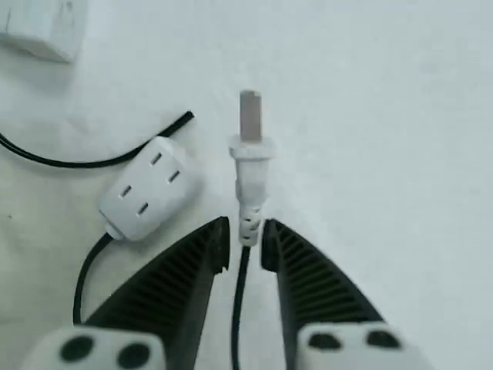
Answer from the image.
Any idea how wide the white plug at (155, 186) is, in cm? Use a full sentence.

Measured across, the white plug at (155, 186) comes to 3.0 centimeters.

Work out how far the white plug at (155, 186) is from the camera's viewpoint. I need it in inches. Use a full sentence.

In this image, the depth of the white plug at (155, 186) is roughly 6.3 inches.

